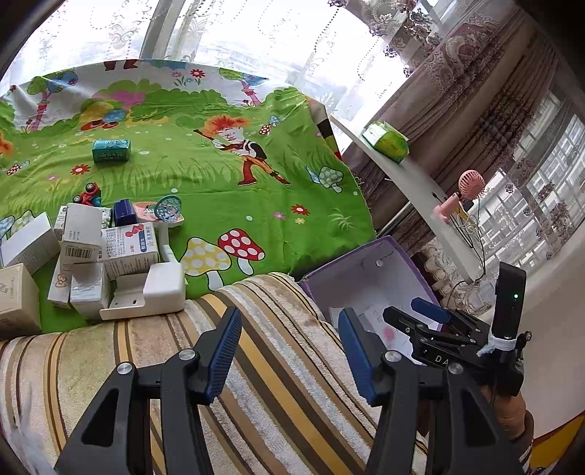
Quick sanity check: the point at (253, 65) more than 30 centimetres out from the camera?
Yes.
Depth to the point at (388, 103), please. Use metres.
0.760 metres.
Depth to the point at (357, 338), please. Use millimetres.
81 millimetres.
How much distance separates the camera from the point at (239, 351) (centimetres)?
13.9 centimetres.
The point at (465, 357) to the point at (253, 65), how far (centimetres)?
82.6 centimetres.
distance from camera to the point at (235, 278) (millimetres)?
263 millimetres.
